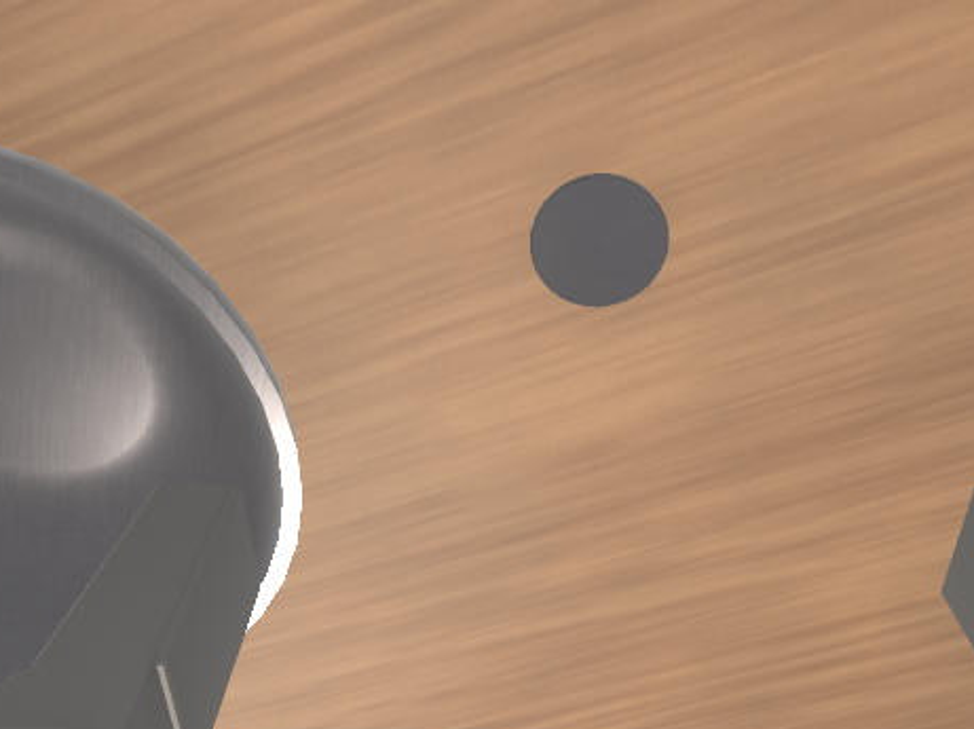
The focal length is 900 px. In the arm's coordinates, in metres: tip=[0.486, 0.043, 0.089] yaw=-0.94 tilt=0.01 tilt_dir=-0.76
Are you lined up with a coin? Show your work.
Coin: at (598, 239)
Spot straight below the gripper: (558, 250)
Error right in the image ≈ 0.008 m
Error up in the image ≈ 0.002 m
Image right, in the arm's axes = (cos(yaw), sin(yaw)) = (cos(-0.94), sin(-0.94)) = (0.590, -0.808)
Image up, in the arm's axes = (-sin(yaw), cos(yaw)) = (0.808, 0.590)
Move = error right × image right + error up × image up = 0.008 × (0.590, -0.808) + 0.002 × (0.808, 0.590) = (0.006, -0.005) m
Goal = tip + move = (0.486, 0.043) + (0.006, -0.005) = (0.492, 0.038) m
Distance to move = √(0.006² + (-0.005)²) = 0.008 m
Lined up (within 0.02 m)? 0.008 < 0.02, so yes
